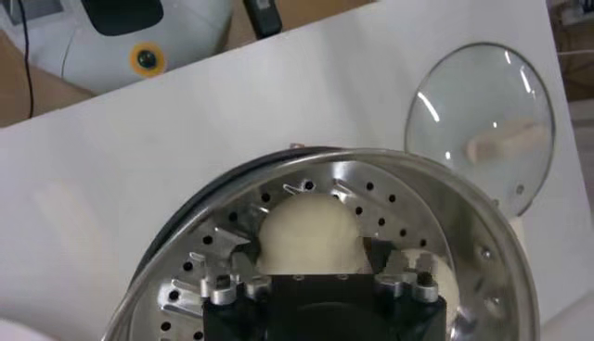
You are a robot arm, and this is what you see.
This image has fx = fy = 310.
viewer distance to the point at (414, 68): 0.439 meters
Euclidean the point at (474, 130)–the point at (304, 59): 0.281 meters
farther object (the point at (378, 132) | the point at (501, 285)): The point at (378, 132)
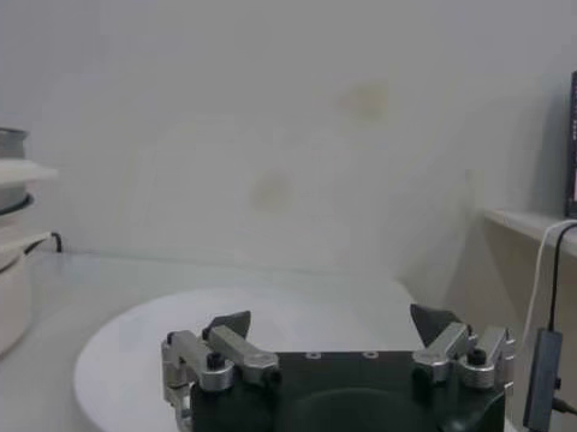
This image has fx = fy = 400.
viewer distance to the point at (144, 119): 0.690 meters
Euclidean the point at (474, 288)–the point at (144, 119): 0.684 meters
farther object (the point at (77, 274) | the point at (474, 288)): The point at (474, 288)
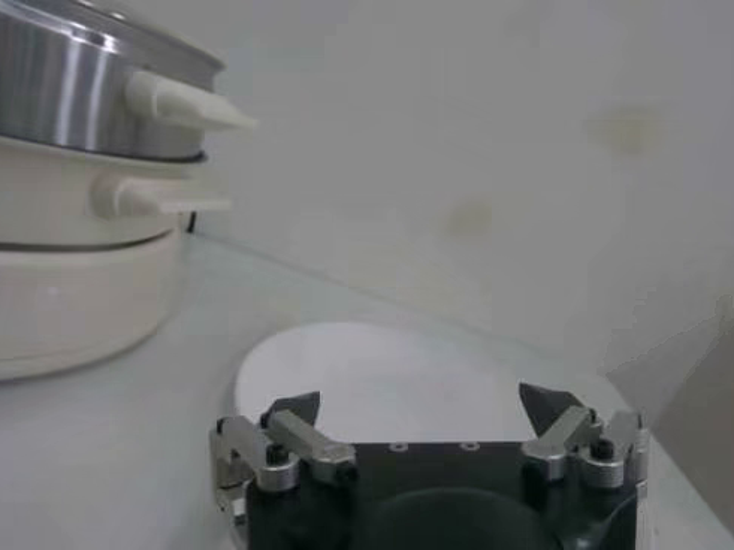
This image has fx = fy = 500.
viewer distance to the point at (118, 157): 0.293 meters
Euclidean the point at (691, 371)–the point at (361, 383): 0.526 meters
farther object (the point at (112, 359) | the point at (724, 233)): The point at (724, 233)
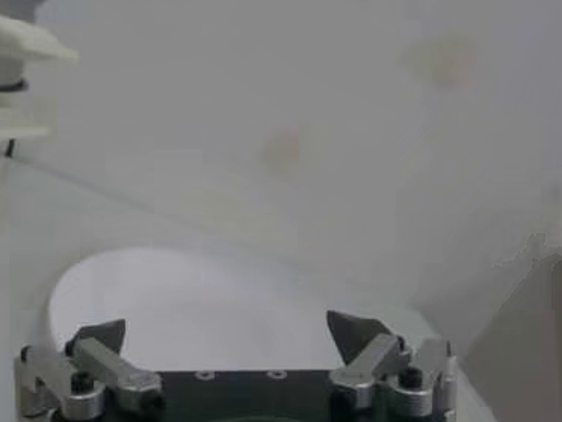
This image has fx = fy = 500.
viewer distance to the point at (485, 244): 0.737 meters
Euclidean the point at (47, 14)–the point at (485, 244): 0.669 meters
